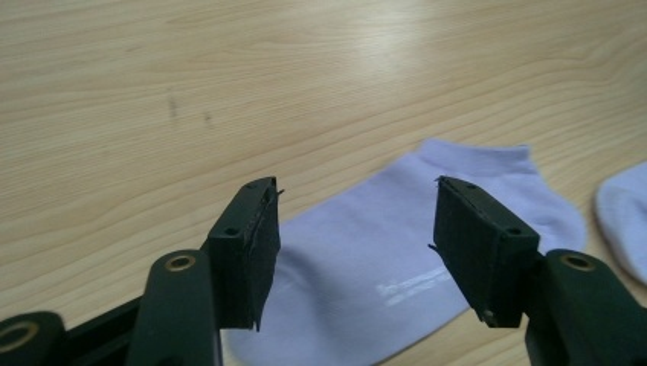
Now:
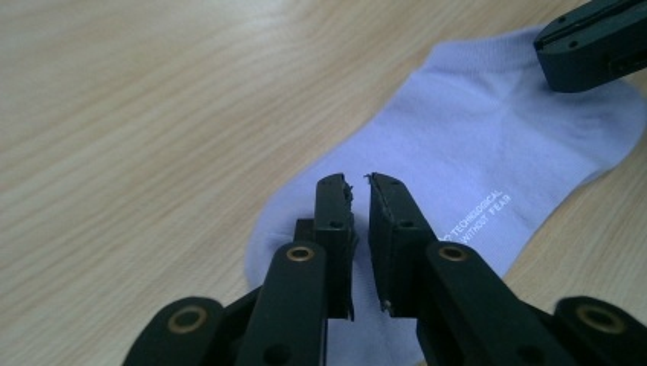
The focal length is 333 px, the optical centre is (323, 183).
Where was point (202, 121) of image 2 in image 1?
[536, 119]
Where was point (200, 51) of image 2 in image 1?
[524, 72]
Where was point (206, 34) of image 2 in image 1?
[526, 61]
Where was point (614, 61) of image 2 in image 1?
moved
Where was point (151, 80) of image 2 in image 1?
[493, 83]
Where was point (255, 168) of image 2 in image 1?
[583, 159]
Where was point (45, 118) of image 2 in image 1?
[427, 91]
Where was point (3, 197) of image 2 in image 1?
[415, 133]
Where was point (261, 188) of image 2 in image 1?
[591, 173]
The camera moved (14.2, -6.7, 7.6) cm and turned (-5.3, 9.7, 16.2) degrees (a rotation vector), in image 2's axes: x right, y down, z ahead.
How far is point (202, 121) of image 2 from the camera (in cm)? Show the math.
In image 1: (536, 119)
Lens distortion: small
Corrected for the turn = (536, 119) rotated by (5.3, -9.7, -16.2) degrees = (441, 47)
Shift in x = 441 - 202 = 239 px
Pixels from centre = 441 - 323 = 118 px
Depth = (focal length * move right - pixels from centre * move ahead) / shift = (333 * 14.2 - 118 * 7.6) / 239 = (4728.6 - 896.8) / 239 = 3831.8 / 239 = 16.0 cm
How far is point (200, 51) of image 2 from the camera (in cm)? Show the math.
In image 1: (524, 72)
Lens distortion: small
Corrected for the turn = (524, 72) rotated by (5.3, -9.7, -16.2) degrees = (420, 4)
Shift in x = 420 - 200 = 220 px
Pixels from centre = 420 - 323 = 97 px
Depth = (focal length * move right - pixels from centre * move ahead) / shift = (333 * 14.2 - 97 * 7.6) / 220 = (4728.6 - 737.2) / 220 = 3991.4 / 220 = 18.1 cm
